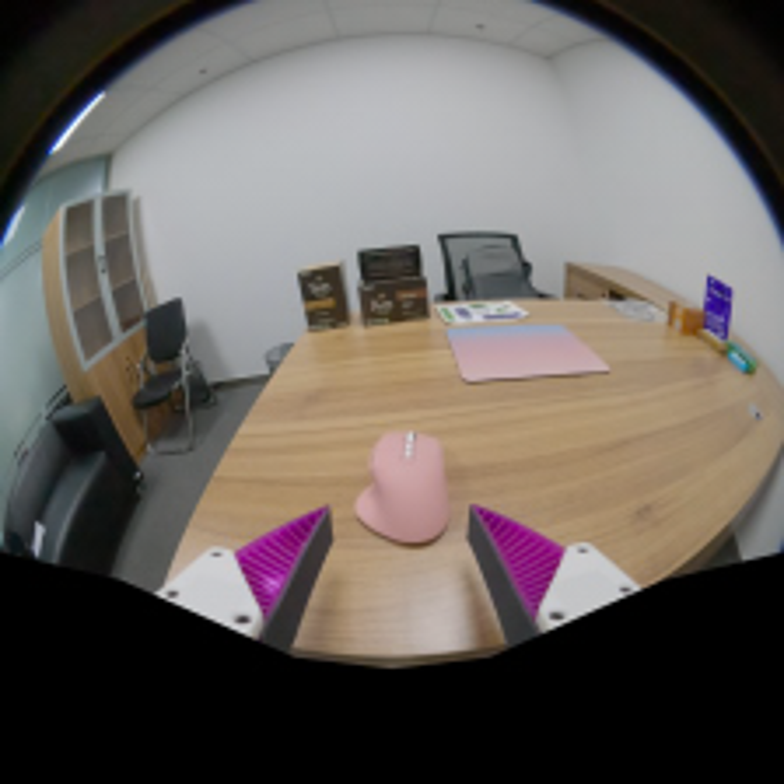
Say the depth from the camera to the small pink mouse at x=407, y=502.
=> 23.1 cm
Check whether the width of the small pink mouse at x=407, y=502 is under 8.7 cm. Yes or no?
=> yes
